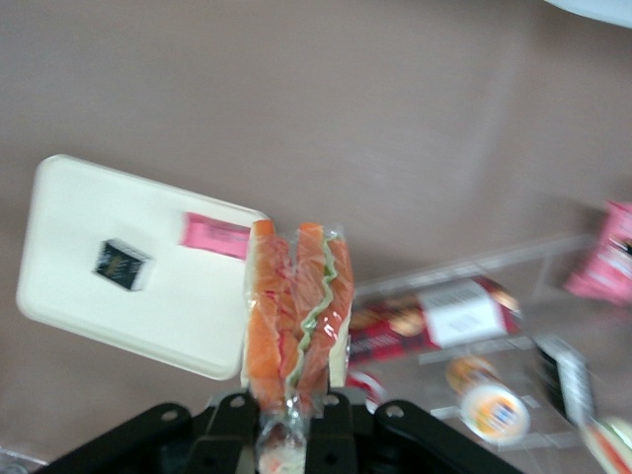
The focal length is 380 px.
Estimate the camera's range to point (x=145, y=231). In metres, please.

0.58 m

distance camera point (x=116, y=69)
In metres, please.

0.56 m

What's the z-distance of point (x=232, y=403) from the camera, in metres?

0.11 m

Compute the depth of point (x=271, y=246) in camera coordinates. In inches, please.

6 in

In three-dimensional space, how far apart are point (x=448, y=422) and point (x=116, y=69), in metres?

0.70 m

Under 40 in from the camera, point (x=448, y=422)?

yes

